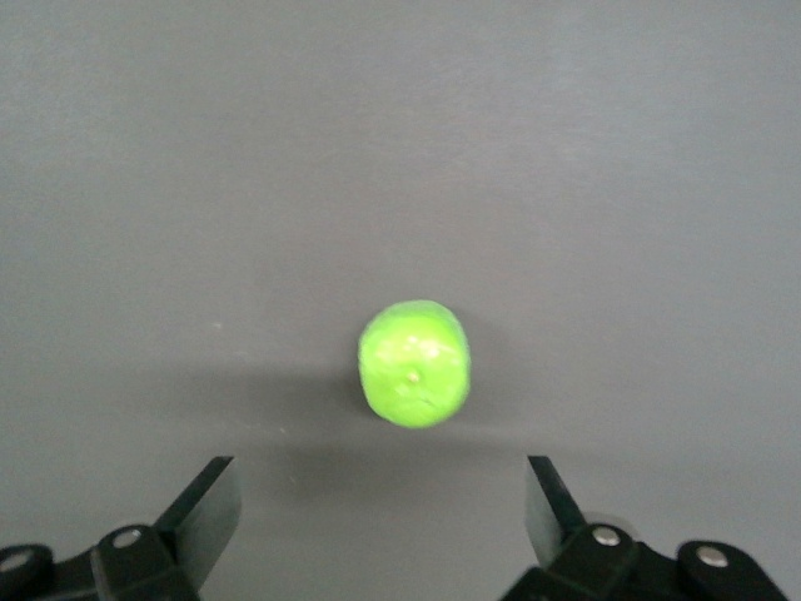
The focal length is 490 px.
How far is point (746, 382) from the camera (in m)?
0.324
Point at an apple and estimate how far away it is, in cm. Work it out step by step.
Pixel: (414, 363)
Edge pixels: (358, 364), (469, 364)
Size in pixels = 469 - 358 = 111 px
True size ≈ 6.2 cm
Distance = focal length * true size / size in pixels = 490 * 6.2 / 111 = 27.4 cm
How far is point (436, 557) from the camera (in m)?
0.345
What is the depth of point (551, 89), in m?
0.307
